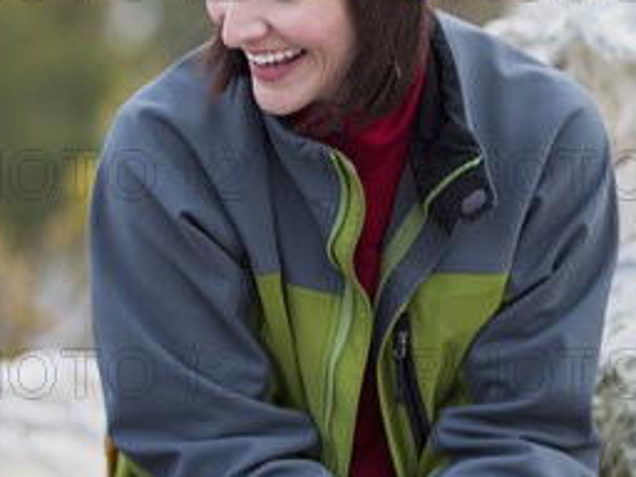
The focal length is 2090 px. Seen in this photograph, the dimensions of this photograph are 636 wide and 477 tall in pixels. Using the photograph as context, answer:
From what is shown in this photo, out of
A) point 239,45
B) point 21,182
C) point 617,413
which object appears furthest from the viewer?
point 21,182

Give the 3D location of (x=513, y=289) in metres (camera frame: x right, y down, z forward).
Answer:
(0.32, 0.08, 3.45)

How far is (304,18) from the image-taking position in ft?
10.6

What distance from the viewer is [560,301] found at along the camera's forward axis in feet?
11.4

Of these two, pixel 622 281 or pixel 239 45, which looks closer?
pixel 239 45

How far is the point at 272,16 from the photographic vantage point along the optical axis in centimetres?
321

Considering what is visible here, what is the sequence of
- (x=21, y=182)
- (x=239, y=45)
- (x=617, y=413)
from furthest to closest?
1. (x=21, y=182)
2. (x=617, y=413)
3. (x=239, y=45)

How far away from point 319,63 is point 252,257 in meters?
0.34

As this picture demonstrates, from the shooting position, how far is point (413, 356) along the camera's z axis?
3.43 metres

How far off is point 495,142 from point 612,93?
1.14 m

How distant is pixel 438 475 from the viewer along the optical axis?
11.1ft

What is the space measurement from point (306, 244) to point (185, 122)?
0.28 metres

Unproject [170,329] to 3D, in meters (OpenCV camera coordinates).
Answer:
(-0.24, 0.15, 3.36)

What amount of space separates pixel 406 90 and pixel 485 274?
323 mm

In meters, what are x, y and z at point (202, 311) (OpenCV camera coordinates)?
(-0.19, 0.12, 3.36)

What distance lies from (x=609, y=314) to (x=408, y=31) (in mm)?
1220

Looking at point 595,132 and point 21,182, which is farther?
point 21,182

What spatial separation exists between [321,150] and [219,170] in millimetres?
181

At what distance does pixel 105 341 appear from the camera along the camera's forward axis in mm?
3430

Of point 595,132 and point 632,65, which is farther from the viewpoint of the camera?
point 632,65

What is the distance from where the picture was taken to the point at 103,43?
78.2 feet

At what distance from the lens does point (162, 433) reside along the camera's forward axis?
11.2 ft

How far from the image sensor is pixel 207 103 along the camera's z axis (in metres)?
3.46
